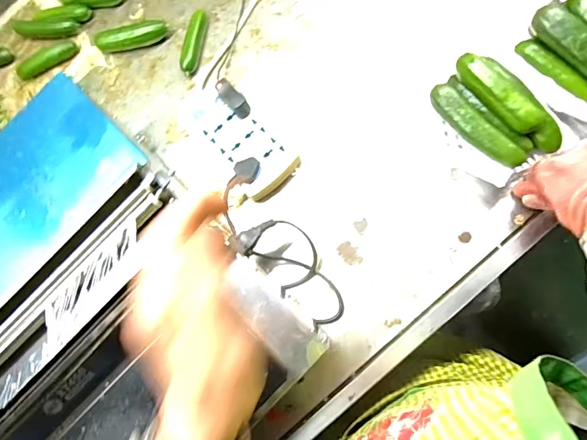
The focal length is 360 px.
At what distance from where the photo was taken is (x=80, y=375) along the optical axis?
375mm

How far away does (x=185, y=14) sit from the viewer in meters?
0.606

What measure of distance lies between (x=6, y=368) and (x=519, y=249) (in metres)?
0.592

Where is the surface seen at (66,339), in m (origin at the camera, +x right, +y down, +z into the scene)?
(-0.225, 0.118, 0.342)

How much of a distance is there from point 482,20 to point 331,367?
529mm

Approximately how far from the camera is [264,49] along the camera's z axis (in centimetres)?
57.8

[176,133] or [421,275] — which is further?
[176,133]

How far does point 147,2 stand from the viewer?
24.56 inches

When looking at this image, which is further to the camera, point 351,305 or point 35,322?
point 351,305

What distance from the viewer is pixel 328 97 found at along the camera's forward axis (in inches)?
20.99

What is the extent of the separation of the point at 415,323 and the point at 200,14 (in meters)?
0.554

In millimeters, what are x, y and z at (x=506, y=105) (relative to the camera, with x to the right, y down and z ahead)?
(247, -134, 449)

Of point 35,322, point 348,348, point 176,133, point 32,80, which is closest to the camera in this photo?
point 35,322

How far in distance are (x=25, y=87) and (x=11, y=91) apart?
0.116 feet

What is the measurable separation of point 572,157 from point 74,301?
52.3cm

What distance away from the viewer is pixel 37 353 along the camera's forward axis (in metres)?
0.338

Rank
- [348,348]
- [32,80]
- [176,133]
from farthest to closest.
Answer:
[32,80]
[176,133]
[348,348]

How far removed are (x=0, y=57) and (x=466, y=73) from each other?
2.531ft

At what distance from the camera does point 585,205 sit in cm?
36.5

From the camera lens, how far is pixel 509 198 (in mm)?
488

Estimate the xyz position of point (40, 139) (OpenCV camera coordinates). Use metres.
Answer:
(-0.288, -0.091, 0.390)

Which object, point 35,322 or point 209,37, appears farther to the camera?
point 209,37

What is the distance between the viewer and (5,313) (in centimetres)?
34.9
